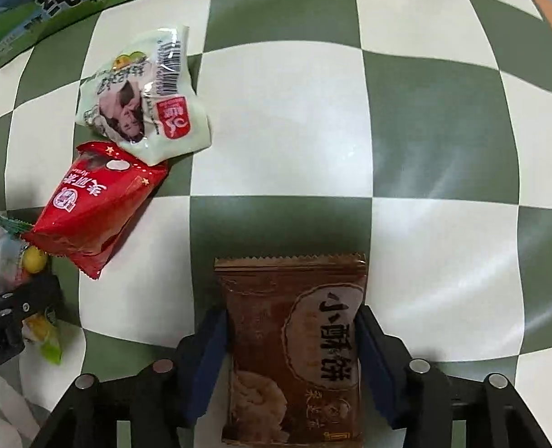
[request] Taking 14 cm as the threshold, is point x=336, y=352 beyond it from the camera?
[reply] No.
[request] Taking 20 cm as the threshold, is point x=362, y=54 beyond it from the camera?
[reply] No.
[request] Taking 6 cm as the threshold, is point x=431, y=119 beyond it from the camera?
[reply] Yes.
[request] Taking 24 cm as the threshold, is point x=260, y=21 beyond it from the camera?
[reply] No.
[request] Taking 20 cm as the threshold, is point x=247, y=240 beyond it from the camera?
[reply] No.
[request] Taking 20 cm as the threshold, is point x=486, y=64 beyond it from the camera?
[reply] No.
